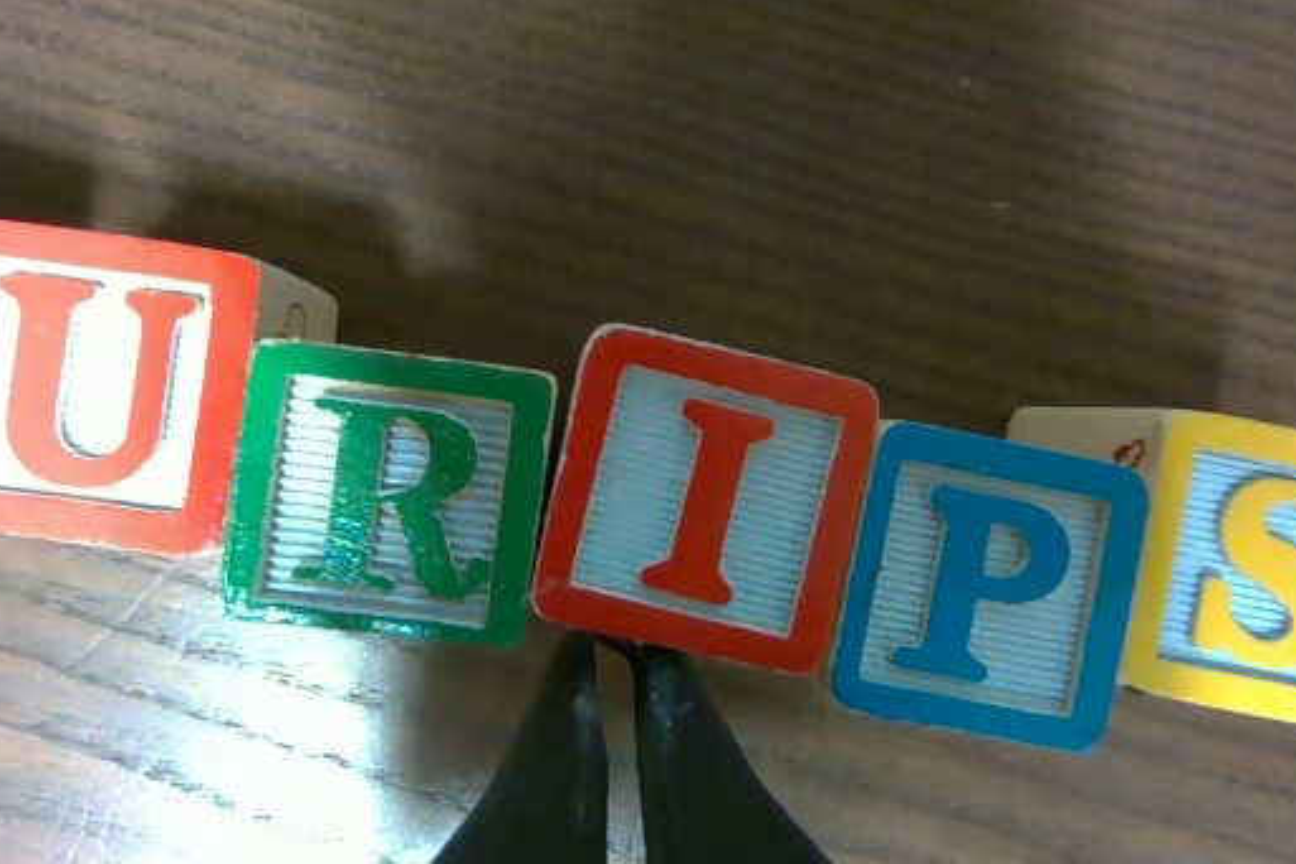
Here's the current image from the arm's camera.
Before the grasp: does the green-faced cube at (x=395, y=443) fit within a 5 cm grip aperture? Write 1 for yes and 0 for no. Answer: 1
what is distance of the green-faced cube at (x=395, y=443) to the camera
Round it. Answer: Approximately 8 cm.
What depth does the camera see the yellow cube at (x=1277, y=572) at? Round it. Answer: I'd estimate 8 cm.
